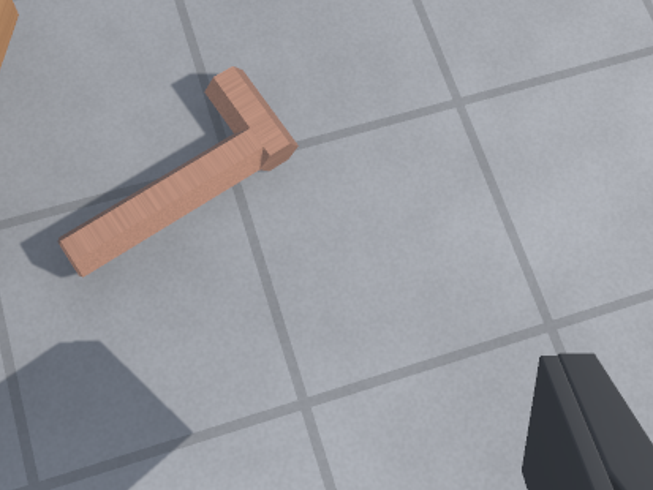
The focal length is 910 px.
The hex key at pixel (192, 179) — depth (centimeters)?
16.3 centimeters from the camera.
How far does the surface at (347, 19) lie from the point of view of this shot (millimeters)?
Somewhere near 185 millimeters.
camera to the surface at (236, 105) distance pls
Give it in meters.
Depth: 0.168 meters.
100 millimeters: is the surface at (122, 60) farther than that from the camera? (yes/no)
Yes.
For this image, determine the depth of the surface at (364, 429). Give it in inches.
The surface at (364, 429) sits about 6.3 inches away.
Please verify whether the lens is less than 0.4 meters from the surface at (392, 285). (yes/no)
Yes.
